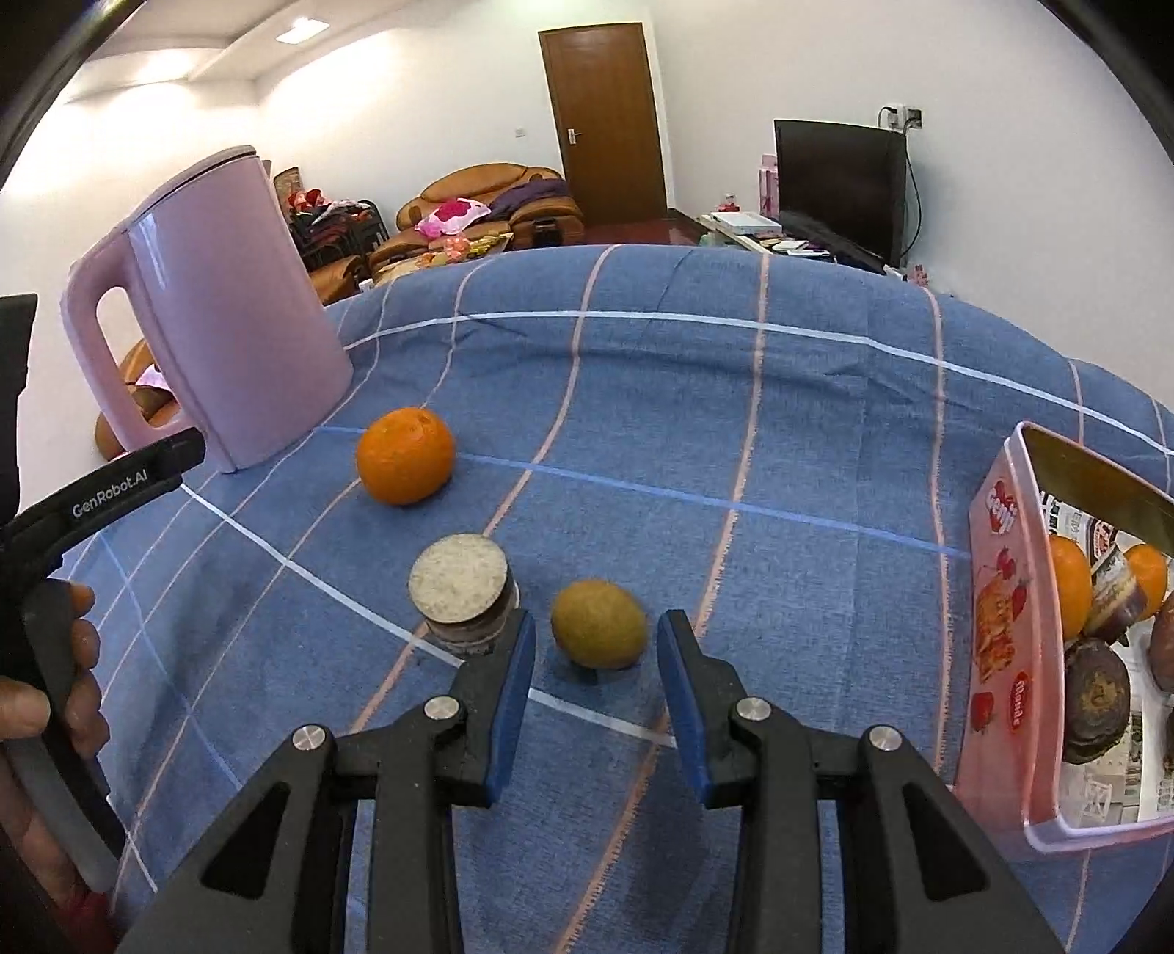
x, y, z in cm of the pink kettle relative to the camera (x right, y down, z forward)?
(-22.1, -10.0, 21.4)
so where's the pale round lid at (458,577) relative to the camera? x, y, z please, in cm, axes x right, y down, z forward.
(-4.0, 2.2, 13.1)
